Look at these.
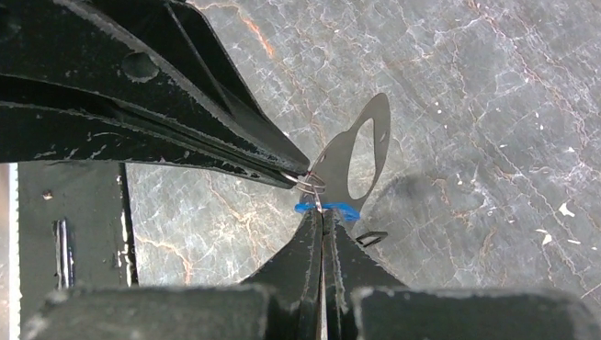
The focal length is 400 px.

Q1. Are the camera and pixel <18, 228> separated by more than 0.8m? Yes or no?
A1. No.

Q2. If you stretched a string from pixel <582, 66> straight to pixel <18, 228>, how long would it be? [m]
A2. 0.525m.

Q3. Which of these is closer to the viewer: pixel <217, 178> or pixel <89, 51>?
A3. Pixel <89, 51>.

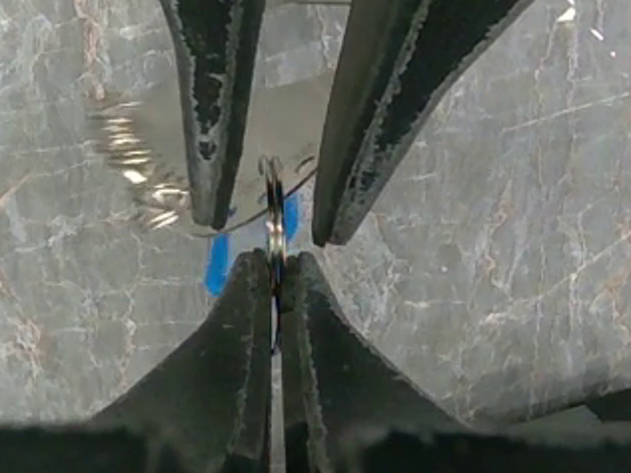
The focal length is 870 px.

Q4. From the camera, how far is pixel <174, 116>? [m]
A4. 0.328m.

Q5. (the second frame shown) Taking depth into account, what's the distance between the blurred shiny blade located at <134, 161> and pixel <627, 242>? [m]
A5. 0.238m.

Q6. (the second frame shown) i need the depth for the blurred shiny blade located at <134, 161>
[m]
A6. 0.331m.

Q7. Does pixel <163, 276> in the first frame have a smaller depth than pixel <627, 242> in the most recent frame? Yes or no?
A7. Yes.

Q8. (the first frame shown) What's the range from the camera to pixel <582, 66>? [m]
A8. 0.293m.

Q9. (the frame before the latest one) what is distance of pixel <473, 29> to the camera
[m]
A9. 0.326m.

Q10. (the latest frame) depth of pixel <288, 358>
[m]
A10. 0.101m.

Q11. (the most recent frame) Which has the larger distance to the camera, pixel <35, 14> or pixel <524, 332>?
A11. Pixel <524, 332>.

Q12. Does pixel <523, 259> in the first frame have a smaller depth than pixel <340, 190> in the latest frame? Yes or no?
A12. No.

